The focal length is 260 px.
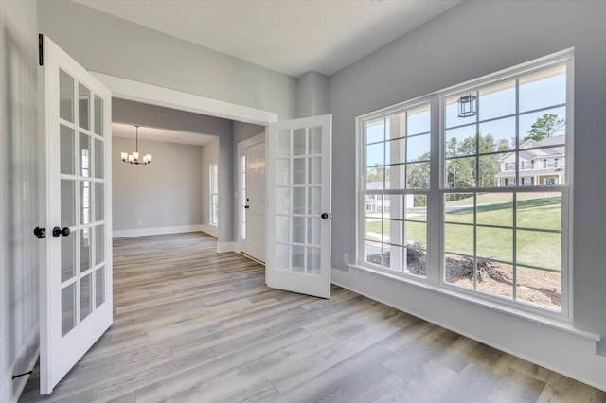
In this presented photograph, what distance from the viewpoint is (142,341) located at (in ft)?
6.82

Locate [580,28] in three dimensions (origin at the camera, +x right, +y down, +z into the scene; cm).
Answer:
(179, -111, 165)

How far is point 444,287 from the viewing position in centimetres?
238

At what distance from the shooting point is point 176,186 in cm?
766

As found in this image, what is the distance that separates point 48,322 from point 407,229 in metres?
2.92

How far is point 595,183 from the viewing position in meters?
1.61

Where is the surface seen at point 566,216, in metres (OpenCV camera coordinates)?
(1.78, 0.10, 1.73)

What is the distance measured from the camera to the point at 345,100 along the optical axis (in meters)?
3.31

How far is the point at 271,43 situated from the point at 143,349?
3101 mm

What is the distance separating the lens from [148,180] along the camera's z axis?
7234mm

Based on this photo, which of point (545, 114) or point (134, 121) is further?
point (134, 121)

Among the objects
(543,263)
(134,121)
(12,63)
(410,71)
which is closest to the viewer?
(12,63)

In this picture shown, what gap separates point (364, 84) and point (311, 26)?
907mm

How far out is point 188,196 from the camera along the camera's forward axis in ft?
25.8

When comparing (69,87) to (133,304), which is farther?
(133,304)

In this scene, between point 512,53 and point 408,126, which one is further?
point 408,126

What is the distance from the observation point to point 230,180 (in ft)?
17.9

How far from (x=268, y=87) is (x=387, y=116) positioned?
157 centimetres

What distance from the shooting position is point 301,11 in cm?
229

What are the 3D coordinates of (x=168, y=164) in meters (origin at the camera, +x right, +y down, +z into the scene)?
(-3.95, -1.09, 7.51)

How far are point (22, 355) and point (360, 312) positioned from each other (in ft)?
8.45

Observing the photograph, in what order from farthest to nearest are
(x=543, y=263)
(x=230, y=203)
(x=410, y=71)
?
(x=230, y=203)
(x=410, y=71)
(x=543, y=263)

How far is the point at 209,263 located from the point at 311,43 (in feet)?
11.9
